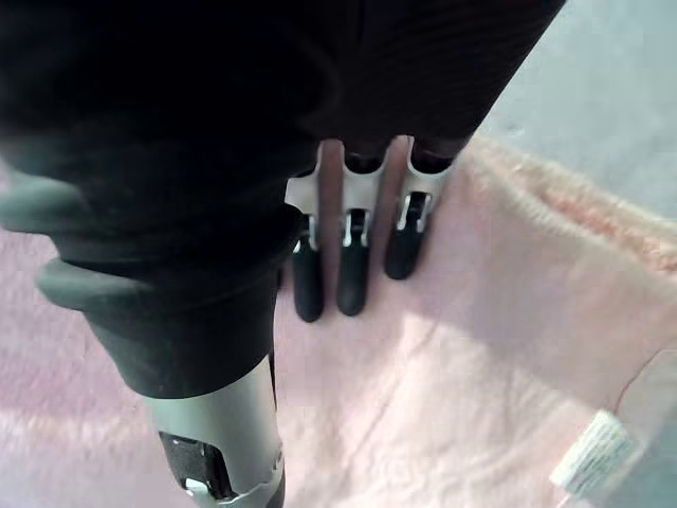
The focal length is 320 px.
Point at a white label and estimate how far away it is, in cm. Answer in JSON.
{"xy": [589, 455], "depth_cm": 15.8}
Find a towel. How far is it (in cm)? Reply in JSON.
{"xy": [477, 349], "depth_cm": 15.5}
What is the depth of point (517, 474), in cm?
16.4
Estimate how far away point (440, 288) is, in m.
0.156
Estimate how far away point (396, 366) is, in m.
0.161
